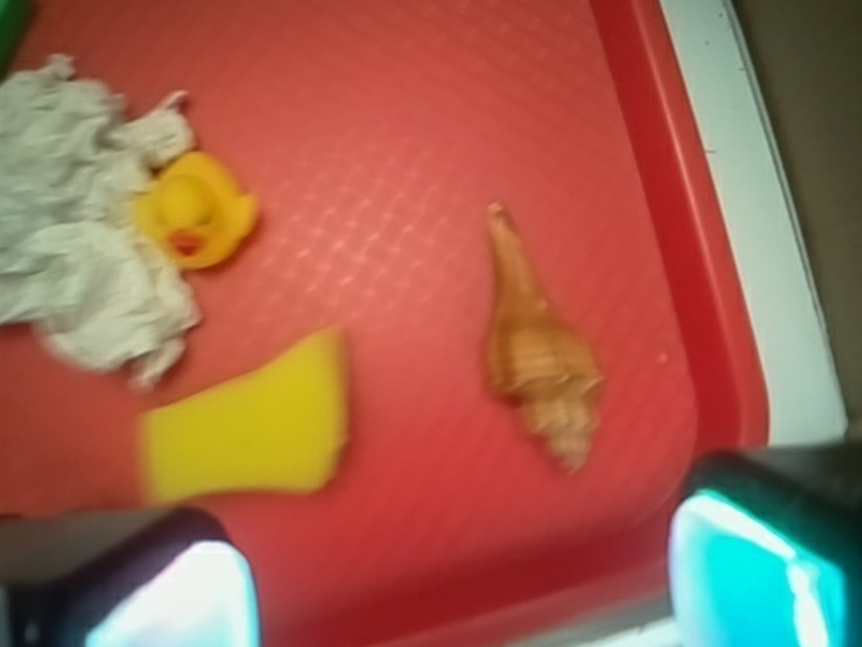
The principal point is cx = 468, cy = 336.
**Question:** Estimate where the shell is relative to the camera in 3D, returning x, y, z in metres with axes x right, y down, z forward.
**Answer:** (0.024, 0.010, 0.191)

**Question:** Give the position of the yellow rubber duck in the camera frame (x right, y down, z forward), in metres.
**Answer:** (-0.090, -0.041, 0.191)

